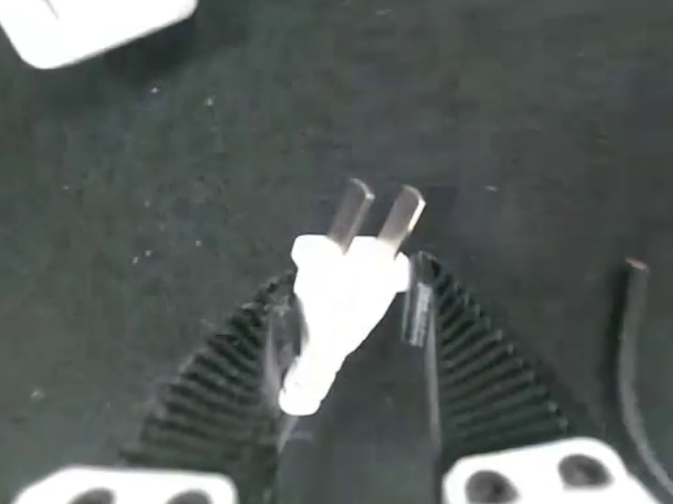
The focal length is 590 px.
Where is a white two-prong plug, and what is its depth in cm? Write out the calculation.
Position in the image: (351, 276)
Edge pixels: (294, 289), (388, 308)
Span in pixels = sqrt((388 - 294)^2 + (308 - 289)^2) = 96 px
Real span ≈ 2.1 cm
Depth = focal length * real span / span in pixels = 590 * 2.1 / 96 = 12.9 cm
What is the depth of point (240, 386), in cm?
9.4
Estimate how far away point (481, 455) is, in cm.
8.2
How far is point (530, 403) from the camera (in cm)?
9.1
